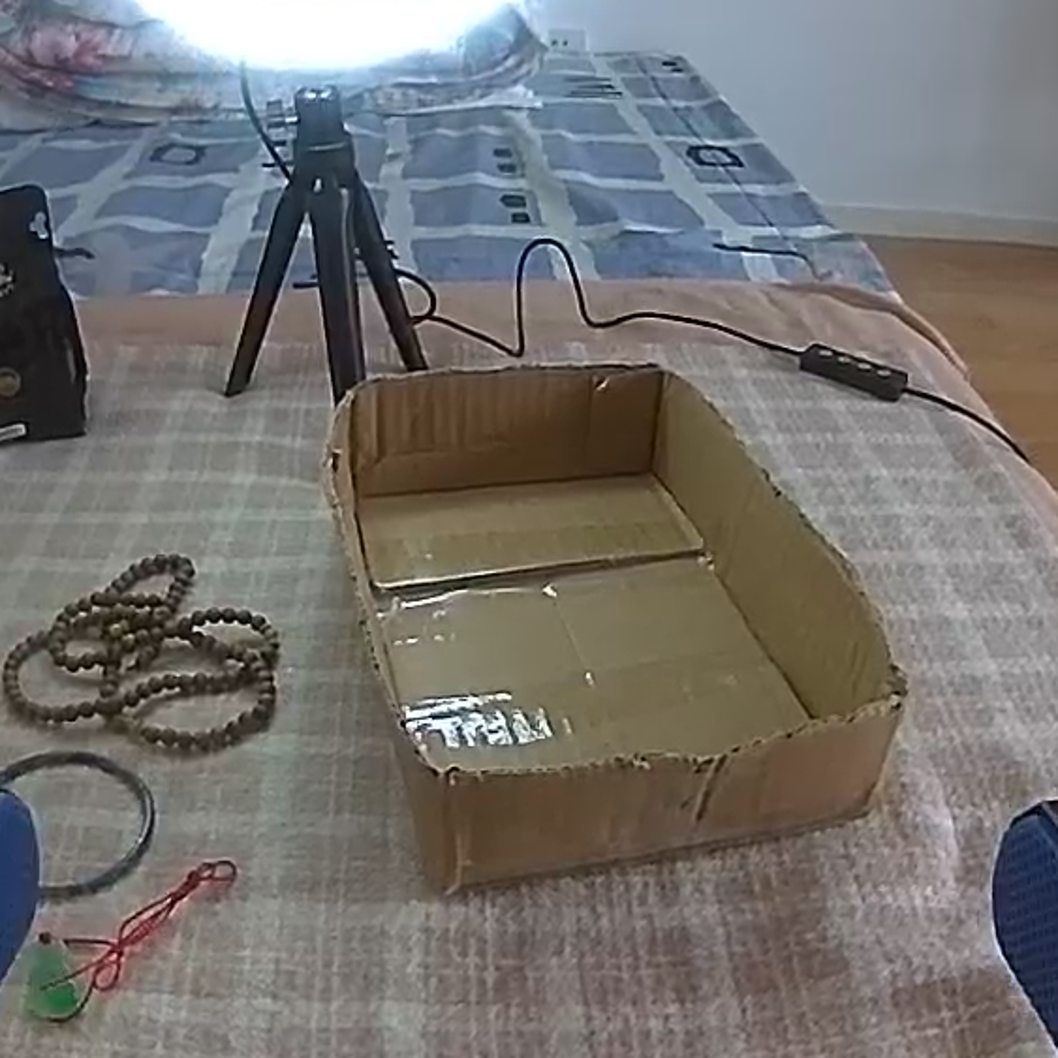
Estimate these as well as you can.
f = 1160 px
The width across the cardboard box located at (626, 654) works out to nineteen centimetres.
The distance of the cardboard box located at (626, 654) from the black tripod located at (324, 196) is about twenty-eight centimetres.
